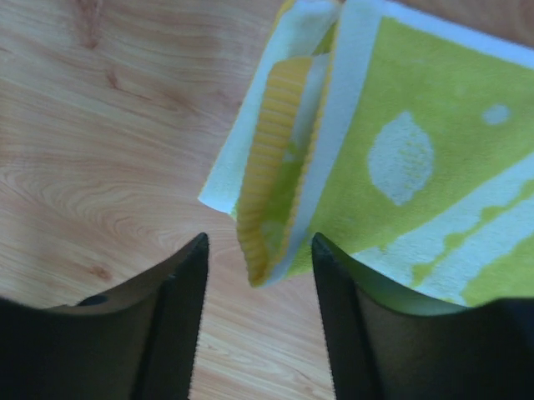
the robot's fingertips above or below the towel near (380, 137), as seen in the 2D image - below
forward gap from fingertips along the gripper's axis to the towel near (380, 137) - 30 millimetres
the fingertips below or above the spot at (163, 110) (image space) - below
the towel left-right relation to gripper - right
